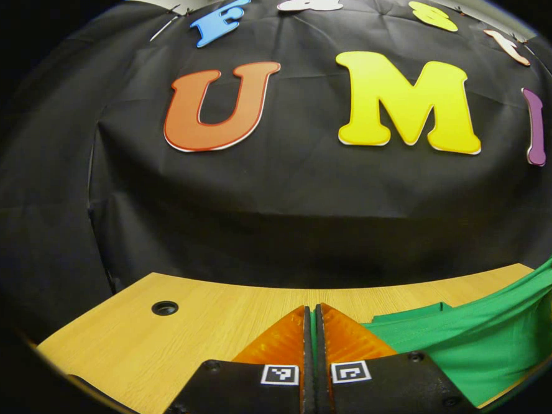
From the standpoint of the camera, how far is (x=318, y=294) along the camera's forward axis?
1.142ft

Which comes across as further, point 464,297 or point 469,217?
point 469,217

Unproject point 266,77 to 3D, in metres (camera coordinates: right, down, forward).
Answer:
(-0.045, -0.363, 0.397)

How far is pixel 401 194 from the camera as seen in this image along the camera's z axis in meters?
0.36

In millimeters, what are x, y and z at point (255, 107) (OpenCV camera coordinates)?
(-59, -259, 410)

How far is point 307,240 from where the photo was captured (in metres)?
0.42

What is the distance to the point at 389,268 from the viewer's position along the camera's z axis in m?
0.38

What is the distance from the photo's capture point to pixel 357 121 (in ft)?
1.19

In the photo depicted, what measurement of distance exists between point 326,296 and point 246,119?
0.46 metres

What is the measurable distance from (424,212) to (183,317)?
53.8 centimetres

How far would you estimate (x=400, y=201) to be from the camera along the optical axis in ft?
1.18

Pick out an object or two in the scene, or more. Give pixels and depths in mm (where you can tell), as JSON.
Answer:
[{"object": "desk", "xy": [200, 337], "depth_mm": 224}, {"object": "green shirt", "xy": [481, 349]}]

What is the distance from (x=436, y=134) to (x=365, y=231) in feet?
1.02

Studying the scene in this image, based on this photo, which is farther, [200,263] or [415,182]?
[200,263]

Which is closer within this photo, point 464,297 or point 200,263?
point 464,297

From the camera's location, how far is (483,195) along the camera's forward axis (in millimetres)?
296

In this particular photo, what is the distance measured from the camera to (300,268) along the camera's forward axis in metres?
0.43

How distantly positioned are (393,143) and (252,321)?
47.6cm
